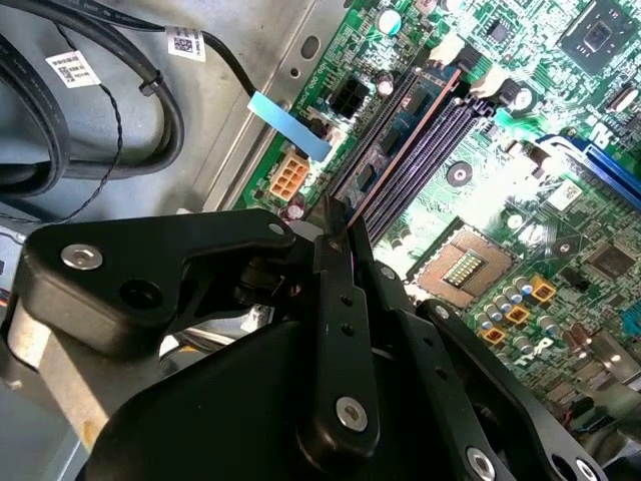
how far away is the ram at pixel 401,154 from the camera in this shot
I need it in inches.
About 6.3 inches
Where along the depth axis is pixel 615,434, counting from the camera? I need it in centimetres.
About 19.7 centimetres
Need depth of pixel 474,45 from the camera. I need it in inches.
About 6.1 inches
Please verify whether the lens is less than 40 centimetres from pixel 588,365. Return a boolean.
True
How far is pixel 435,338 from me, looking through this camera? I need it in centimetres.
About 9.6 centimetres
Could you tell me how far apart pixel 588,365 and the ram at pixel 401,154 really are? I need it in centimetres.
About 19.4 centimetres
